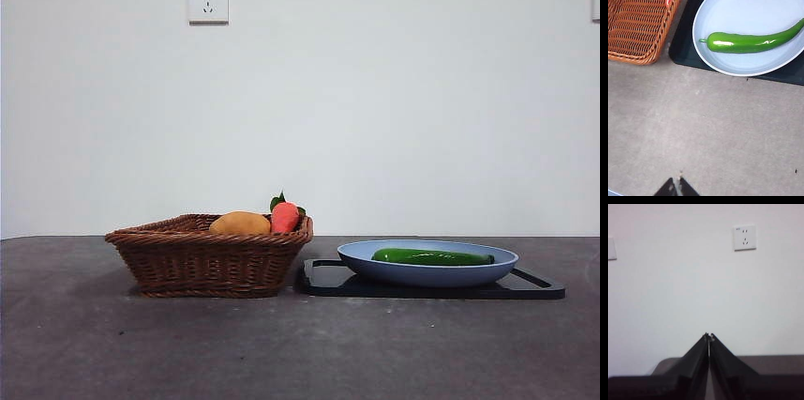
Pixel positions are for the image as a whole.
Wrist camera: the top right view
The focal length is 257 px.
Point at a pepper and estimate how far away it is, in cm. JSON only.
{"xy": [754, 41], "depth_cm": 40.9}
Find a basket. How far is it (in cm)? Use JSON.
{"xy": [626, 27], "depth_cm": 53.7}
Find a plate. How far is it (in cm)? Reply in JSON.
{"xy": [728, 18], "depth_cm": 46.1}
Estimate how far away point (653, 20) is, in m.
0.517
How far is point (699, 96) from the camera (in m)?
0.454
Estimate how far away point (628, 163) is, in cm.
46.5
